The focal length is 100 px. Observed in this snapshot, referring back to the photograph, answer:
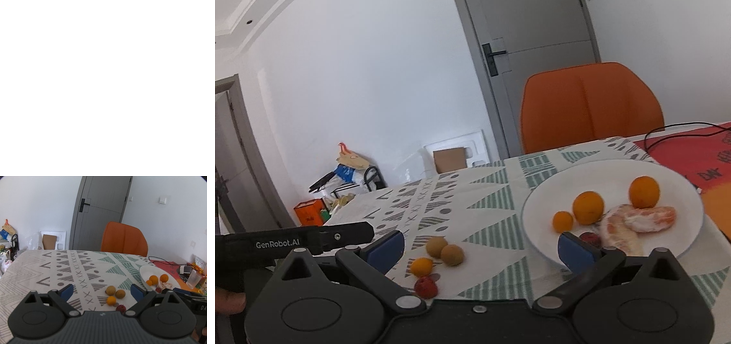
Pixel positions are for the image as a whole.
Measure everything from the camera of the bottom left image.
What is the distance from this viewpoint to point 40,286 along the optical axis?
8.30 inches

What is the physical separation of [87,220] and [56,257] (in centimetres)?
131.2

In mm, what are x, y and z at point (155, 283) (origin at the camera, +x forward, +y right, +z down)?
(315, 197, 80)

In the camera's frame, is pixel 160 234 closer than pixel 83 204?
Yes

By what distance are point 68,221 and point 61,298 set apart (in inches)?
61.69

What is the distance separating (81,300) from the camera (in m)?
0.214

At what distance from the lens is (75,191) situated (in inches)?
45.68

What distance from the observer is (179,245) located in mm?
714

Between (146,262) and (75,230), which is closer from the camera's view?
(146,262)

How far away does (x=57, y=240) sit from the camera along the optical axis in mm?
1450

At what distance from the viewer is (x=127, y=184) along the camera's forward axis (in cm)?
130.6

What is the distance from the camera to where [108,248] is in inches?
27.35

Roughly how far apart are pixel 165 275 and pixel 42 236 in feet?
5.378

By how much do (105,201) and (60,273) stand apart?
1.562 m

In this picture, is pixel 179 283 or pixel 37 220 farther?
pixel 37 220

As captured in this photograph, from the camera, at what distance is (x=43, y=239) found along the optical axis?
1327mm

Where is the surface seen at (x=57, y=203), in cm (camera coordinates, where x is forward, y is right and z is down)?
(117.1, -70.0, -91.1)
